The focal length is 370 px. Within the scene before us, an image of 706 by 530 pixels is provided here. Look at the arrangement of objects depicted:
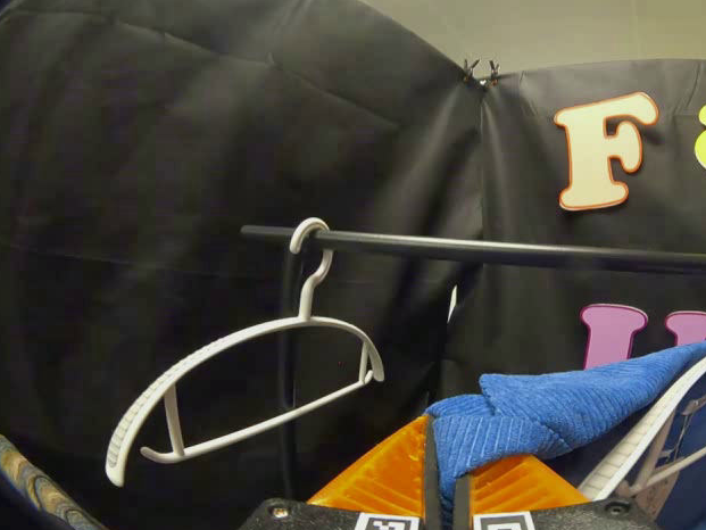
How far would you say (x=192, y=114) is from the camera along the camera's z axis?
0.501m

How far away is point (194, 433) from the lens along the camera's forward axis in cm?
53.4

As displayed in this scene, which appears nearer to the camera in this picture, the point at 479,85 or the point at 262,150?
the point at 262,150

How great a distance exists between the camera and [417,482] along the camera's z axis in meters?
0.090

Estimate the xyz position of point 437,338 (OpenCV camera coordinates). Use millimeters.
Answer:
(215, 222, 923)

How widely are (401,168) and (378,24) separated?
0.461 metres

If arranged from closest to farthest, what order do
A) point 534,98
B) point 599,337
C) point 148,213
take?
point 148,213
point 599,337
point 534,98

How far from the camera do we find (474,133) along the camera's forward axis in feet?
3.441

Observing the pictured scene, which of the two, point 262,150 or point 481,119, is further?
point 481,119

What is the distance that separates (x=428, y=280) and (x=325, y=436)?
490 millimetres

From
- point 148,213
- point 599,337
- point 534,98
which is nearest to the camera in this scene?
point 148,213

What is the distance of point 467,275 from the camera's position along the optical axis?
0.979 meters

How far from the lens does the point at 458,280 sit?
980 mm

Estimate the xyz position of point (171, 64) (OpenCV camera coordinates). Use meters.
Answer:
(-0.330, -0.355, 0.462)

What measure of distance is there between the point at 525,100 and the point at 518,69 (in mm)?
194

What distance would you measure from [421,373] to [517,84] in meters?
1.081

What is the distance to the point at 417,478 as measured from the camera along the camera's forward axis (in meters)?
0.093

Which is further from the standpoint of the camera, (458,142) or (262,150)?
(458,142)

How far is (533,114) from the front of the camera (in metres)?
0.917

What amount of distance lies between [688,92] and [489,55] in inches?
30.46

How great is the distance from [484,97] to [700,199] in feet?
2.747

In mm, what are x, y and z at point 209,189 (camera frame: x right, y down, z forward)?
(-230, -127, 531)

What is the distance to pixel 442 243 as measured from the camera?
26.4 centimetres
